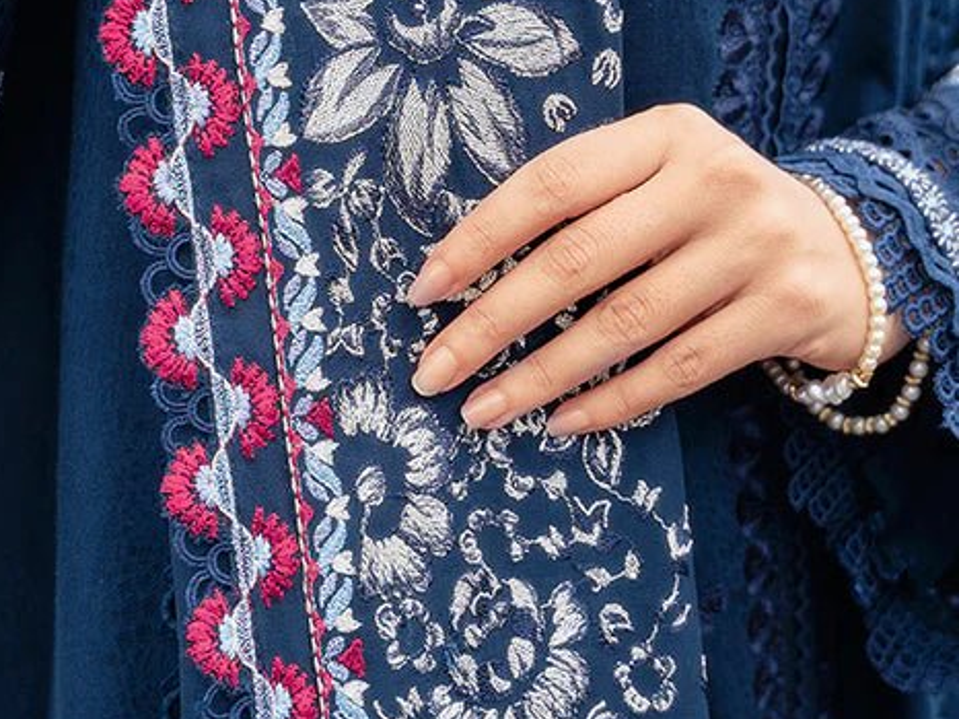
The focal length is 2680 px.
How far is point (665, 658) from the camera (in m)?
0.825
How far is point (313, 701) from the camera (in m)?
0.781
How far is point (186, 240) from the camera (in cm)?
78.1
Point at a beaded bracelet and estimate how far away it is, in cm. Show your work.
Position in the image: (869, 359)
Edge pixels: (838, 192), (857, 435)
Apparent size = √((857 − 838)² + (435 − 192)²) = 244 px
Real size ≈ 8.3 cm
Distance from the camera = focal length × real size / apparent size = 2680 × 8.3 / 244 = 91.2 cm
